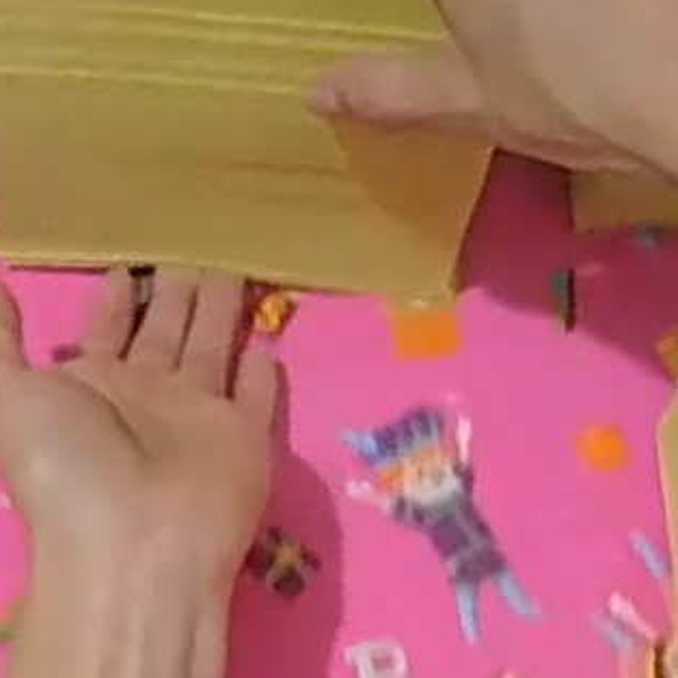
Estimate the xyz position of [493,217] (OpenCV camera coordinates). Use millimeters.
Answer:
(54, -43, 541)

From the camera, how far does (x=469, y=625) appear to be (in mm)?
487

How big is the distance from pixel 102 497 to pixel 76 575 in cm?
2.1

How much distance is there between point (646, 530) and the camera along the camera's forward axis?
0.500m

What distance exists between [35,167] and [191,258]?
6.5 centimetres

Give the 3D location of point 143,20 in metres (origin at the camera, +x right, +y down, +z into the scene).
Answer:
(-0.054, -0.089, 0.418)

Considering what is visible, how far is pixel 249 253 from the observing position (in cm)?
52.4

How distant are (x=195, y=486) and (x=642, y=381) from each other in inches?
6.97

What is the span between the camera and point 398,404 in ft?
1.691

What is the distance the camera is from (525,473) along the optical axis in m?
0.509

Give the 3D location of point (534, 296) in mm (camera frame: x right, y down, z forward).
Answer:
(67, -15, 535)

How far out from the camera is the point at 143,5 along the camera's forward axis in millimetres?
413

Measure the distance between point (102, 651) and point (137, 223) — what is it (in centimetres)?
17.4

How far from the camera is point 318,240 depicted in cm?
52.2

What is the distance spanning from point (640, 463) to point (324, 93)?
174mm

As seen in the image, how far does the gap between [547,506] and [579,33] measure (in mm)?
201

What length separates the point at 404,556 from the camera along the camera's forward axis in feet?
1.627

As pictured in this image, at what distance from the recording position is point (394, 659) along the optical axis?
48.1 cm
